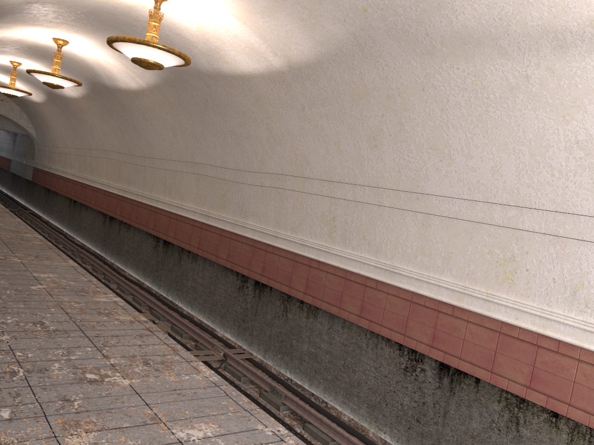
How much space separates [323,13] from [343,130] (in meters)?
1.75

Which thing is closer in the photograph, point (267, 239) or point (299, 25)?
point (299, 25)

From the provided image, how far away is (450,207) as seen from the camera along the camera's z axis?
5.90 metres

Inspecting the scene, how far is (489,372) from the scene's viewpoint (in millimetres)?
5466

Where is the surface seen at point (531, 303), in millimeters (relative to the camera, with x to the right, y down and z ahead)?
(2360, 822, 5187)

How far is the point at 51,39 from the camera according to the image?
33.0 ft

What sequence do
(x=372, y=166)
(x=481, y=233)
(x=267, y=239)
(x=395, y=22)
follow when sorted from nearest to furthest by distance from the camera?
1. (x=395, y=22)
2. (x=481, y=233)
3. (x=372, y=166)
4. (x=267, y=239)

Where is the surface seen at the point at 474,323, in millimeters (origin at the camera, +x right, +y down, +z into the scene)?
(1957, 1108, 5664)

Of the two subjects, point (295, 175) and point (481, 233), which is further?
point (295, 175)

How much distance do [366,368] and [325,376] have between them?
0.83 m

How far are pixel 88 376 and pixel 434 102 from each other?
4.31 m

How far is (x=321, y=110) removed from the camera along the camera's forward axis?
701cm

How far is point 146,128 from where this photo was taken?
12.4 meters

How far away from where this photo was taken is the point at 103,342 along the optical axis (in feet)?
17.5

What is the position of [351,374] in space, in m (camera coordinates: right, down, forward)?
(0.76, 2.11, 7.12)

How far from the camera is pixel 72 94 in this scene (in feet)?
49.1

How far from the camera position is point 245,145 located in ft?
29.7

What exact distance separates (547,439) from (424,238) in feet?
8.06

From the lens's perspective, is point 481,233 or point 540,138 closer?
point 540,138

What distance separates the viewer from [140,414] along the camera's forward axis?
12.9 ft

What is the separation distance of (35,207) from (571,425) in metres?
23.3

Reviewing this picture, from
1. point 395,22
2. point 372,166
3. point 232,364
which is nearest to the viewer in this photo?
point 395,22

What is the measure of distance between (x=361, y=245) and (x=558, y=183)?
283 cm
